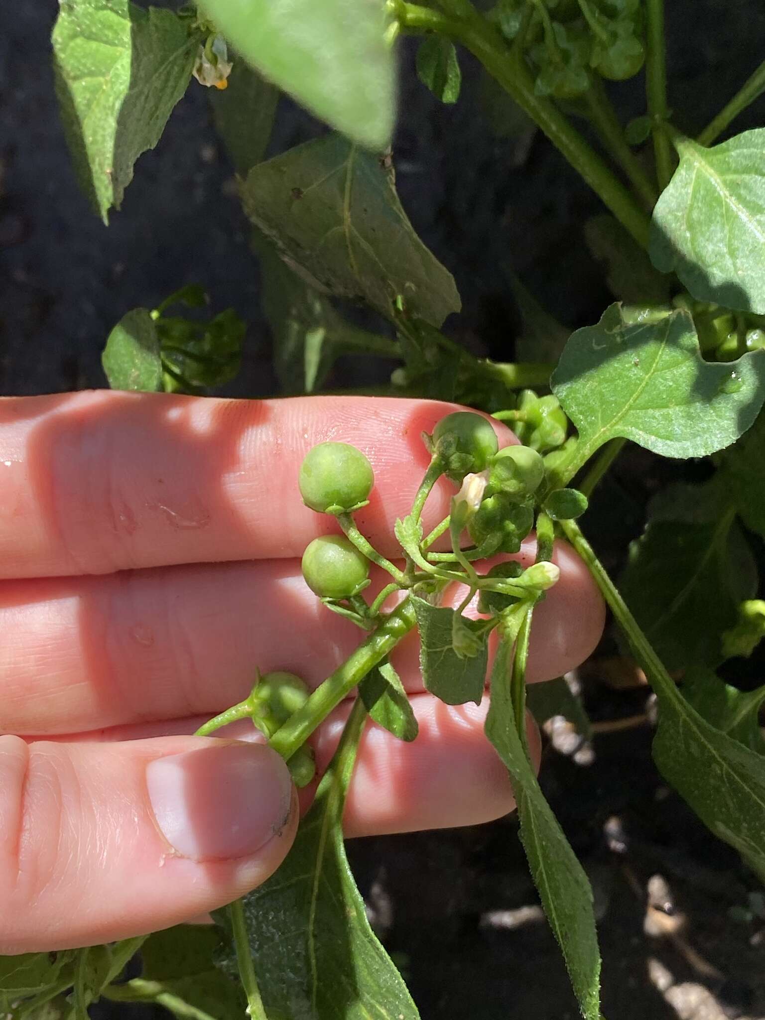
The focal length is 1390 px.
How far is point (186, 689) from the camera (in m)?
0.176
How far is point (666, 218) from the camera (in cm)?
14.3
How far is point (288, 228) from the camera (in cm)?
15.6
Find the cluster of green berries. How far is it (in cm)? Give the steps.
Location: (454, 459)
Endpoints: (303, 555), (564, 439)
Size in the image = √((564 − 303)² + (555 − 439)²) = 286 px
Actual size ≈ 2.9 cm
Depth = focal length × actual size ÷ size in the image = 1390 × 2.9 ÷ 286 = 14.1 cm
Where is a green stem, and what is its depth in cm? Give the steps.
Location: (623, 616)
Endpoints: (566, 520), (674, 702)
Size in the image = √((674 − 566)² + (702 − 520)²) = 212 px
Actual size ≈ 2.4 cm
Depth = focal length × actual size ÷ size in the image = 1390 × 2.4 ÷ 212 = 15.7 cm
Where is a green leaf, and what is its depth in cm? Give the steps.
Location: (348, 228)
Endpoints: (262, 163), (450, 312)
Size in the image = √((450 − 262)² + (312 − 163)²) = 240 px
Actual size ≈ 2.6 cm
Depth = focal length × actual size ÷ size in the image = 1390 × 2.6 ÷ 240 = 15.1 cm
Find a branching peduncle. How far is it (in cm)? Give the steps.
Location: (345, 678)
Endpoints: (278, 752), (412, 607)
Size in the image = √((412 − 278)² + (752 − 607)²) = 197 px
Actual size ≈ 2.0 cm
Depth = focal length × actual size ÷ size in the image = 1390 × 2.0 ÷ 197 = 14.1 cm
